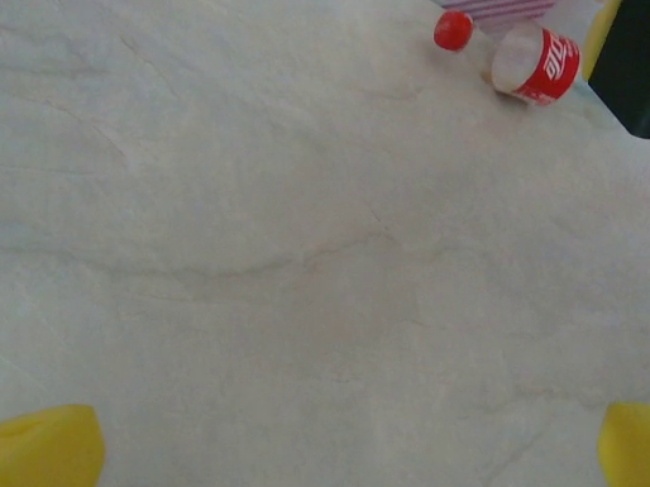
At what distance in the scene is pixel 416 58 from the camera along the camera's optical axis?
0.423m

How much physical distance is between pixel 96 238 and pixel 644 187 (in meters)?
0.523

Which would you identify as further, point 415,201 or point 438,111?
point 438,111

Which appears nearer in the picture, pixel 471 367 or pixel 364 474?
pixel 364 474

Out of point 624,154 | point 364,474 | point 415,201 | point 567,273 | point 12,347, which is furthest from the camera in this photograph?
point 624,154

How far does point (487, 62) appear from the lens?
467mm

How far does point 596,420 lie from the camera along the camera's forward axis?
0.357 metres

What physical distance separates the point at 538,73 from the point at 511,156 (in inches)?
2.82

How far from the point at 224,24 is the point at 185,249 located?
171 millimetres

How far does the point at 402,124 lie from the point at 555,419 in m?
0.243

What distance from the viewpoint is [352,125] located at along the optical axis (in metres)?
0.362

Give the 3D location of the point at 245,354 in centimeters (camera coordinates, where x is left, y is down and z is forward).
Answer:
(4.2, 5.9, 26.7)

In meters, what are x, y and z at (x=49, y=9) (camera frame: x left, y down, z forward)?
(0.161, -0.137, 0.294)

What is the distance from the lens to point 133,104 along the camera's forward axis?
0.295 meters

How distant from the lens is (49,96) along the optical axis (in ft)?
0.903

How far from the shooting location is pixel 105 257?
25.6 cm

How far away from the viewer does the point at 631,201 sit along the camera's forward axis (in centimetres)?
49.0
